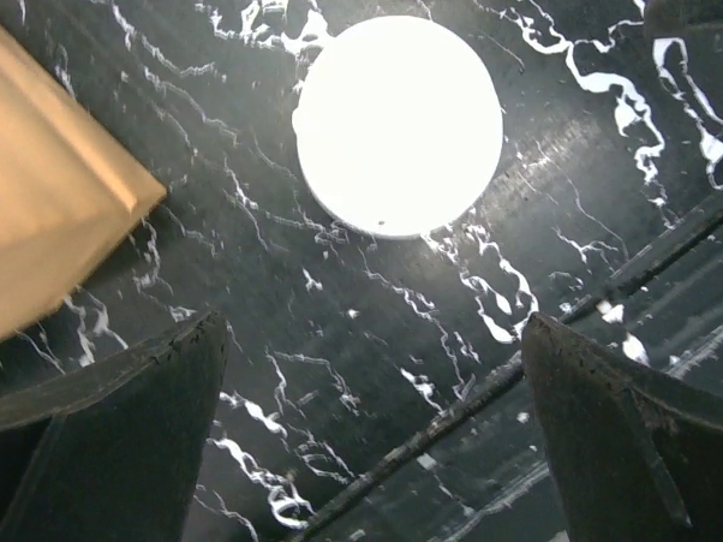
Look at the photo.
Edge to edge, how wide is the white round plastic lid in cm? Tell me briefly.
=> About 8.6 centimetres, judging by the image.
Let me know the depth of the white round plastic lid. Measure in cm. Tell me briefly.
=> Roughly 21.4 centimetres.
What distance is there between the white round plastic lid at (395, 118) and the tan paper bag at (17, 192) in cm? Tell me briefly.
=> I'd say 14.9 centimetres.
